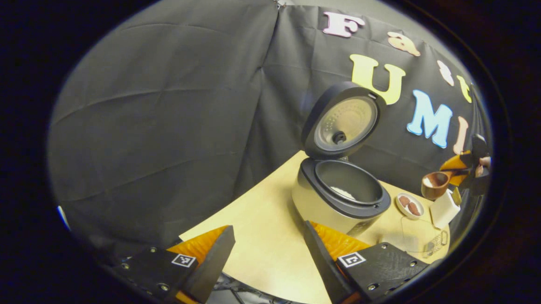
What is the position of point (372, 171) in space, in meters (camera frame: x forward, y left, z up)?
(0.751, -0.630, -0.134)

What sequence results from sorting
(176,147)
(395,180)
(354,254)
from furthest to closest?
(395,180)
(176,147)
(354,254)

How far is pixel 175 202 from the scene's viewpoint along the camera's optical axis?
0.66 meters

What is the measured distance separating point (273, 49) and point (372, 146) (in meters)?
0.94

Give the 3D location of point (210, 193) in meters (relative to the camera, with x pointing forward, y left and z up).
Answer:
(0.851, 0.381, -0.294)

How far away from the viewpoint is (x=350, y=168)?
43.3 centimetres

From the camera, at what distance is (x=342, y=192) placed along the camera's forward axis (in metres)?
0.44

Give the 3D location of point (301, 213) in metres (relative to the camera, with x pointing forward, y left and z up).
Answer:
(0.367, -0.084, -0.191)

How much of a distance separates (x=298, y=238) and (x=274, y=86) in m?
0.92

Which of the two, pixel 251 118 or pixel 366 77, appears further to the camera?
pixel 251 118

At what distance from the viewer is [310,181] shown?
34.0 centimetres

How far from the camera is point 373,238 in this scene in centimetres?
31.0

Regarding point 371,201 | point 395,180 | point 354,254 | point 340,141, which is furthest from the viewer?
point 395,180

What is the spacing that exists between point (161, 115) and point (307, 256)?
767mm

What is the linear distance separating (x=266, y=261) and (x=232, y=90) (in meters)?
0.86

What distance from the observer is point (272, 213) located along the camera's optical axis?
1.344 feet

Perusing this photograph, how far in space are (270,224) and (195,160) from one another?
0.55 meters

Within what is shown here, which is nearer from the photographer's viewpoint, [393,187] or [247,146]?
[393,187]

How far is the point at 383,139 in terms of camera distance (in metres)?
0.68

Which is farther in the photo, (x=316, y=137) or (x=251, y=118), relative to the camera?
(x=251, y=118)

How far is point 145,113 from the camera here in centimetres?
43.0

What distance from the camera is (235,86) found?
0.75 meters

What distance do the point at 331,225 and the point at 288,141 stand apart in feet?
2.40
